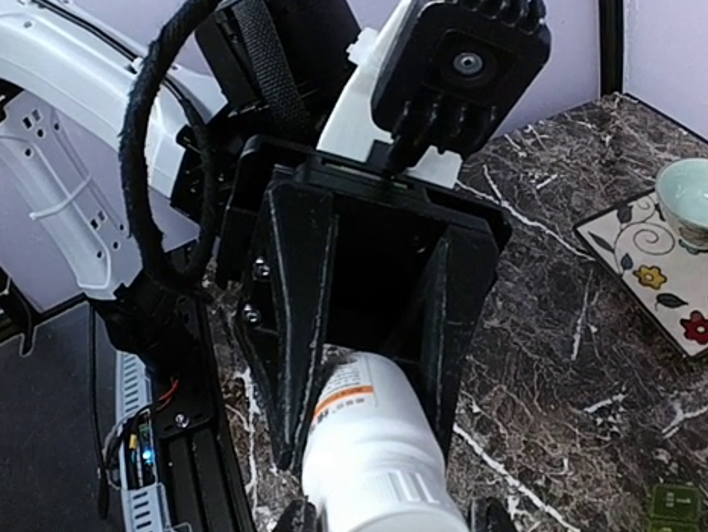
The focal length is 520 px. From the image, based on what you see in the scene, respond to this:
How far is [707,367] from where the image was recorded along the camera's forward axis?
391mm

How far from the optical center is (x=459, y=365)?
0.472 feet

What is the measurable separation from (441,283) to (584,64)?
2.553 feet

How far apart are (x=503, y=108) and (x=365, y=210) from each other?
0.055 m

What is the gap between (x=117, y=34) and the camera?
11.03 inches

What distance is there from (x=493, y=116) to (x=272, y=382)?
0.322ft

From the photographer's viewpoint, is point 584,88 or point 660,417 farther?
point 584,88

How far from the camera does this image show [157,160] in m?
0.273

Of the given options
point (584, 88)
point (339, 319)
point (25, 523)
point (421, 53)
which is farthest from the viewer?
point (584, 88)

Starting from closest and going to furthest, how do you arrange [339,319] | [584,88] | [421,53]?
[421,53] → [339,319] → [584,88]

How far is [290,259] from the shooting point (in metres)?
0.143

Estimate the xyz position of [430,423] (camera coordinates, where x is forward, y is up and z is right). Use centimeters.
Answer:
(13.4, -4.2, 2.0)

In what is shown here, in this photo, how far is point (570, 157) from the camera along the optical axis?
0.651m

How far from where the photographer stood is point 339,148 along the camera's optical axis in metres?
0.179

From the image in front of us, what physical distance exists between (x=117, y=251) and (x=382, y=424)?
1.291 feet

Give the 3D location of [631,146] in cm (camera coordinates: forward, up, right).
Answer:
(63.6, 16.5, 38.1)

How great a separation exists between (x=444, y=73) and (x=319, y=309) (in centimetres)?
6.9

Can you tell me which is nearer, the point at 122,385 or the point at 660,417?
the point at 660,417

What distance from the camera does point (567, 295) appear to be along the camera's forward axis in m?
0.494

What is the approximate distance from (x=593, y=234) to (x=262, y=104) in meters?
0.419

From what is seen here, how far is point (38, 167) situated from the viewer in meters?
0.360

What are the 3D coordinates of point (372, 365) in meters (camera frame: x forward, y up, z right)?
(0.135, -0.026, 0.005)

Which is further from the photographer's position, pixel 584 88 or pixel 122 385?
pixel 584 88
